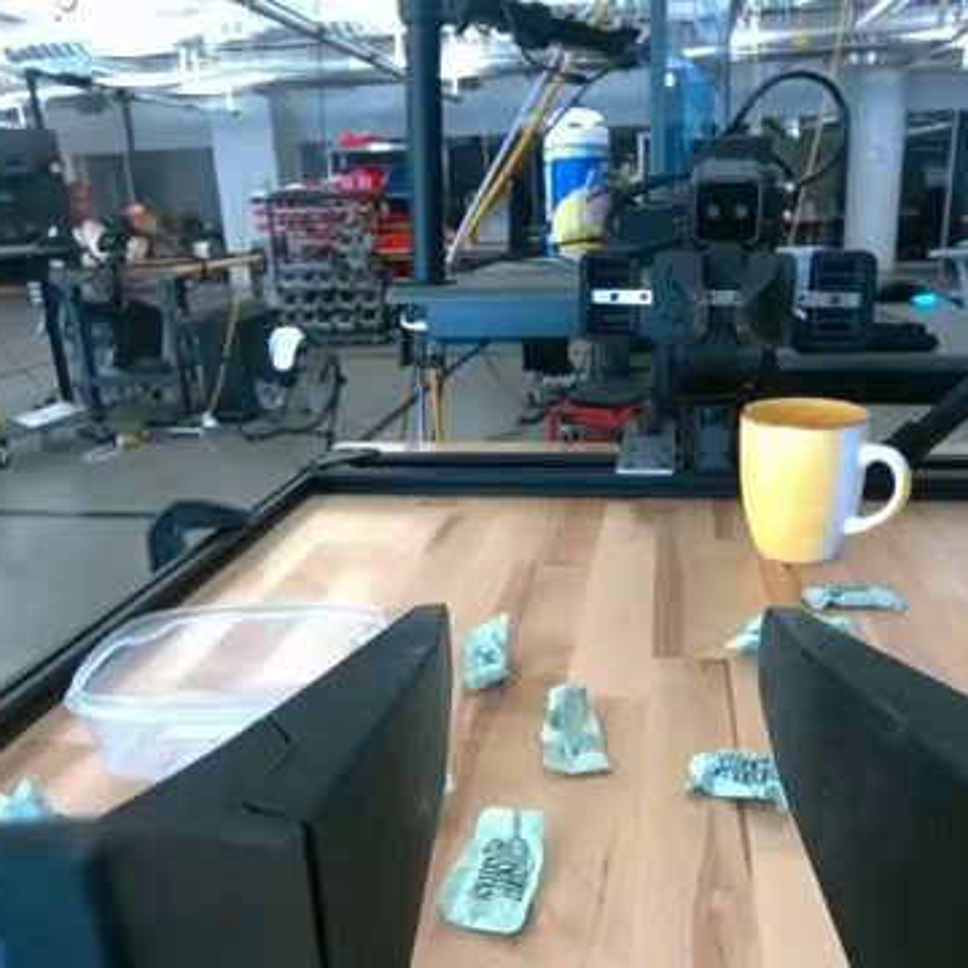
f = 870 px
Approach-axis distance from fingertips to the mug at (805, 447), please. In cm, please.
around 35.2 cm

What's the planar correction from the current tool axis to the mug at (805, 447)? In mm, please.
right 137 mm; down 81 mm

